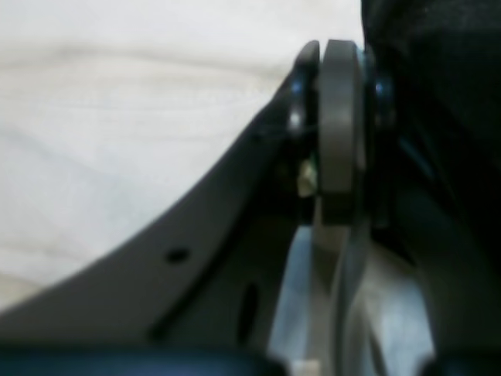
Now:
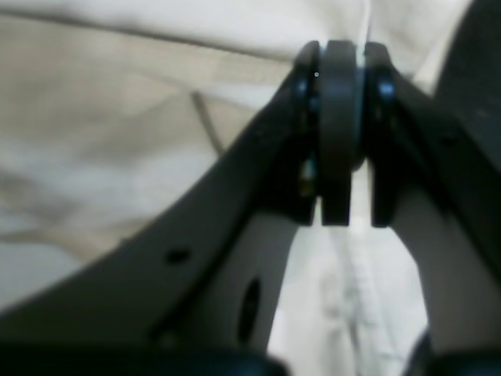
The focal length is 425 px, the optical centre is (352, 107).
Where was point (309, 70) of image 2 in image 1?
on the gripper
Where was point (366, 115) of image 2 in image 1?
on the gripper
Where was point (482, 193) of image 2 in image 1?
on the gripper
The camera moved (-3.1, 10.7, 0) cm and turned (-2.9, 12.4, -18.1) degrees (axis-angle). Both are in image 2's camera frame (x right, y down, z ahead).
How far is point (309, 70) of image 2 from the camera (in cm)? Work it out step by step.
Same point in image 1: it moves with the camera, so can't triangulate
Depth by eye: about 10.1 cm
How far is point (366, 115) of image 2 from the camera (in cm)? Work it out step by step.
Same point in image 1: it moves with the camera, so can't triangulate
Depth by eye: about 9.7 cm
